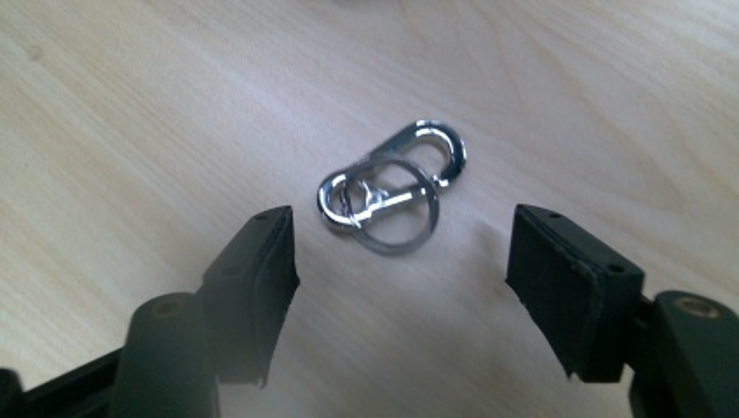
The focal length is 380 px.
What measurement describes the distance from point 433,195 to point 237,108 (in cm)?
7.2

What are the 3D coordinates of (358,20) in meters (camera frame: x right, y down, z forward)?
(-0.004, -0.067, 0.133)

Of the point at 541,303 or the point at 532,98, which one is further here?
the point at 532,98

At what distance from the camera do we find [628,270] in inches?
2.58

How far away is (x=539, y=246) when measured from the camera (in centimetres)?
8.2

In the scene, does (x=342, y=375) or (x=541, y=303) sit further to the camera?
(x=342, y=375)

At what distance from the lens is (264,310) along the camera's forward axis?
7.2 cm

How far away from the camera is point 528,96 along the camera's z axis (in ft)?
0.415

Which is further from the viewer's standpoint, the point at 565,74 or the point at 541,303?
the point at 565,74

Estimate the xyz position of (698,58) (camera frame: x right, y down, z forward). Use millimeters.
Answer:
(111, -51, 127)

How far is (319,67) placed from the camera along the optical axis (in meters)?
0.130

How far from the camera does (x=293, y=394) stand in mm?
112

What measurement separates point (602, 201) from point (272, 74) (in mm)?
117

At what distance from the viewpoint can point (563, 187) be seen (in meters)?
0.121

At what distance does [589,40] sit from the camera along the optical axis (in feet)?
0.425

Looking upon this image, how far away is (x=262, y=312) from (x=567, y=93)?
118mm

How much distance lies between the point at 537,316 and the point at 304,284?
0.219 ft

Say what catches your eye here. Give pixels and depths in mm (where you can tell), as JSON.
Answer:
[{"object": "wooden table", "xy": [131, 105], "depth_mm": 130}, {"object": "key ring", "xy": [393, 187]}]
